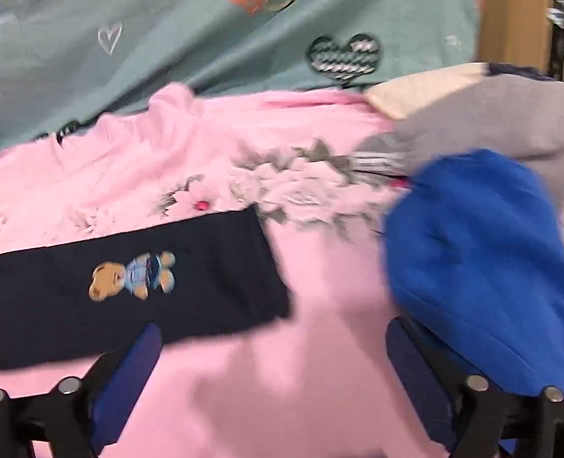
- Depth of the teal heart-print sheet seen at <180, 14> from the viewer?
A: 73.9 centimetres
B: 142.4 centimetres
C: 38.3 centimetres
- C
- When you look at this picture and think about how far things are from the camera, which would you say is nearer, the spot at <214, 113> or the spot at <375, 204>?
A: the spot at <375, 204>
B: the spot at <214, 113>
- A
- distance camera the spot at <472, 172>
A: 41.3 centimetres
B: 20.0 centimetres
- B
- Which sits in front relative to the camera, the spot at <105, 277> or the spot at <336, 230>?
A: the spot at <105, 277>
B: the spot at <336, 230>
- A
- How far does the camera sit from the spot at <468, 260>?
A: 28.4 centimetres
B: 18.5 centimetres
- B
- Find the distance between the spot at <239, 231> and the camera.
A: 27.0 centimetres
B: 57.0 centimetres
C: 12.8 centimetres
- A
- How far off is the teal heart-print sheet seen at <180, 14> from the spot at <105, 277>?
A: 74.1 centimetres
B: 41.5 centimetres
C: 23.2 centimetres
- B
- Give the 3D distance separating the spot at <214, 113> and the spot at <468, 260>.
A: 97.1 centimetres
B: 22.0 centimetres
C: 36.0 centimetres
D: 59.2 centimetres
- C
